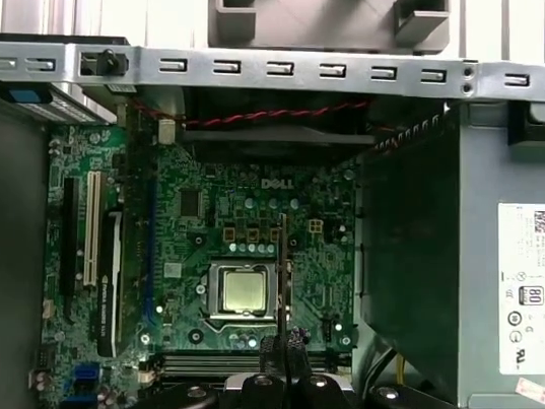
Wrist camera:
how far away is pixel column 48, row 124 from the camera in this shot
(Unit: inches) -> 12.1
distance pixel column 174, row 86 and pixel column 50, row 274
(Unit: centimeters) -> 22.0
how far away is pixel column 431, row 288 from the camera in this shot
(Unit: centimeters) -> 21.3
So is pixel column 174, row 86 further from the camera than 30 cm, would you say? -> No
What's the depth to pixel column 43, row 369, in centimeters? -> 29.7
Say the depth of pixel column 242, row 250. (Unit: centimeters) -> 31.3
